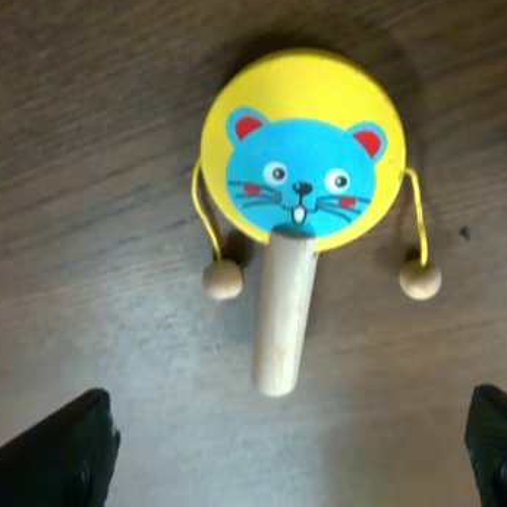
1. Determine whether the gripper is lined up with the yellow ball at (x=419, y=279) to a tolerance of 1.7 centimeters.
No.
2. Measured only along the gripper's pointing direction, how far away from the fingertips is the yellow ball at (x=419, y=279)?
Approx. 4.9 centimeters.
